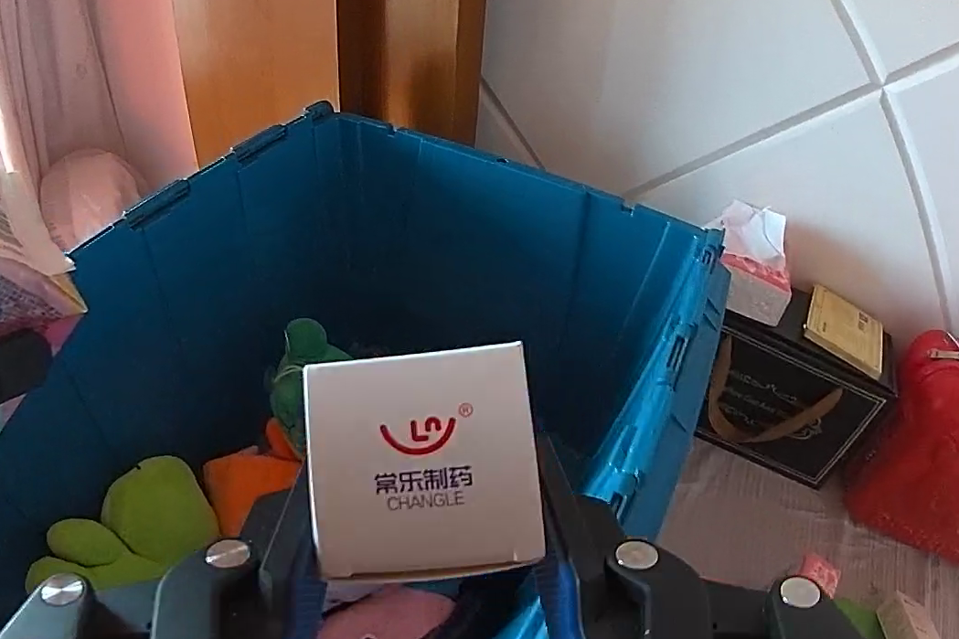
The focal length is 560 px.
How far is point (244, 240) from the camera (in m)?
0.490
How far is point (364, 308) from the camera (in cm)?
65.3
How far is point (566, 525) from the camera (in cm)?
8.3
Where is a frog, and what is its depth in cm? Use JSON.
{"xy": [288, 394], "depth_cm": 45.2}
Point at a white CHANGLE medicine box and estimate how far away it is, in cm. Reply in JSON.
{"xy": [424, 464], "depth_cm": 8.3}
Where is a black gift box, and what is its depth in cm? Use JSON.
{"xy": [785, 410], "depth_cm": 51.6}
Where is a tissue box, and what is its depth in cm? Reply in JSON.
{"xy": [758, 263], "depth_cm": 48.5}
